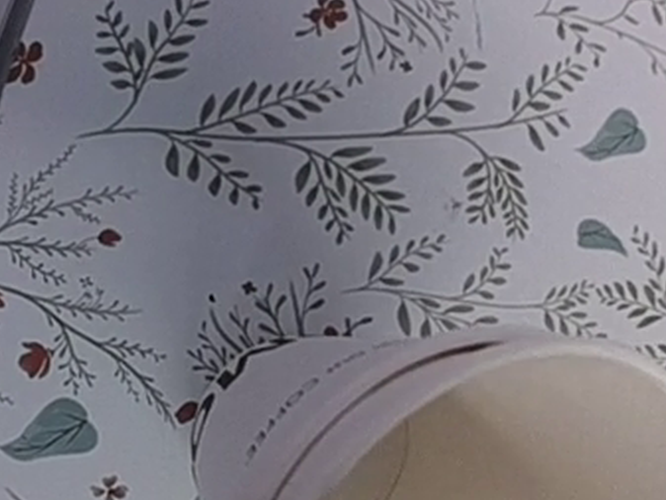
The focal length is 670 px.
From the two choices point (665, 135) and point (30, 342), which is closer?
point (30, 342)

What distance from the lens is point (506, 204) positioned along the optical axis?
23.0 centimetres

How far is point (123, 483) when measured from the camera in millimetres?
204

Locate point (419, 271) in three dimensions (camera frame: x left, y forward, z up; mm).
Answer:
(-29, 224, -7)

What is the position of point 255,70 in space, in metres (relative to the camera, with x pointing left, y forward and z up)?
(0.025, 0.218, 0.060)

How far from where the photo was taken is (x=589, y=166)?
0.236 m

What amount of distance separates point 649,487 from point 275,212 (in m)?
0.141

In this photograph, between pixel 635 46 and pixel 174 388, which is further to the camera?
pixel 635 46

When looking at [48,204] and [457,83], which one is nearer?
[48,204]

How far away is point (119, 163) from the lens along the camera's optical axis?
0.688 ft

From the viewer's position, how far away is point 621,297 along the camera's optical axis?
236 millimetres

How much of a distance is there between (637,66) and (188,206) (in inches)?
7.09

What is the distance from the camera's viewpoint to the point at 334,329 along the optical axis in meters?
0.218

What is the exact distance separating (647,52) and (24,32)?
0.776 feet

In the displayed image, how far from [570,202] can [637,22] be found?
8.3 cm

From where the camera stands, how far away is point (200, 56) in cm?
21.6

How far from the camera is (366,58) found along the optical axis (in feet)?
0.737

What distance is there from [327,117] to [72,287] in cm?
10.1

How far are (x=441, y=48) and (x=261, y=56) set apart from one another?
64 millimetres

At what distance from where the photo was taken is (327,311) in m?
0.218

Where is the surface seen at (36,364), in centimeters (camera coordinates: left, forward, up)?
(9.5, 20.2, -3.8)
